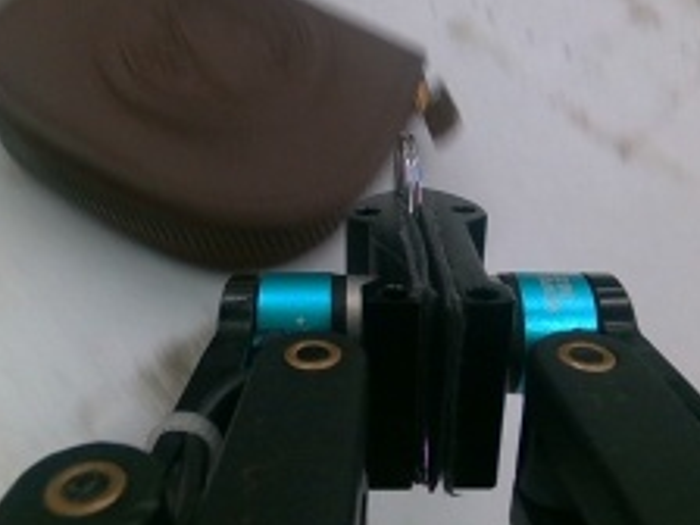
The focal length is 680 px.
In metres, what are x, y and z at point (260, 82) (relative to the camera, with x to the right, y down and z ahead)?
(-0.022, -0.045, 0.169)

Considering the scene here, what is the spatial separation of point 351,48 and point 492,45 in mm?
72

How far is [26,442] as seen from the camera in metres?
0.144

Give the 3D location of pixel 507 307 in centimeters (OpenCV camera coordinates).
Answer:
(1.9, 0.5, 8.2)

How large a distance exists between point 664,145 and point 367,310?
17.0 centimetres

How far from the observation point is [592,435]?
63 millimetres

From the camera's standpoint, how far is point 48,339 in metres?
0.156

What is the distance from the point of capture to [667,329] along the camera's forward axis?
181 millimetres

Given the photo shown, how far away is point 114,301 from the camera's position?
16.4cm

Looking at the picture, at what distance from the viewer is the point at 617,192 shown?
0.204 meters

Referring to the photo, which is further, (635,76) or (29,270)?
(635,76)

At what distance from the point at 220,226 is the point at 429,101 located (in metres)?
0.072

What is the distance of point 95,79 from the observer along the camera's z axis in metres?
0.163

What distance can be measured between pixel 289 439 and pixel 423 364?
30 mm

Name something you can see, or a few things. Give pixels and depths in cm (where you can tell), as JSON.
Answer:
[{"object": "brown rounded pouch", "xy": [189, 104], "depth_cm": 16.2}, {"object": "thin metal ring", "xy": [407, 164]}]

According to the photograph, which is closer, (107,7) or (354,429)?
(354,429)

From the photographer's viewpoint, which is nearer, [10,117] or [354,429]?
[354,429]

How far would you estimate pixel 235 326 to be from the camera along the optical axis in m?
0.090
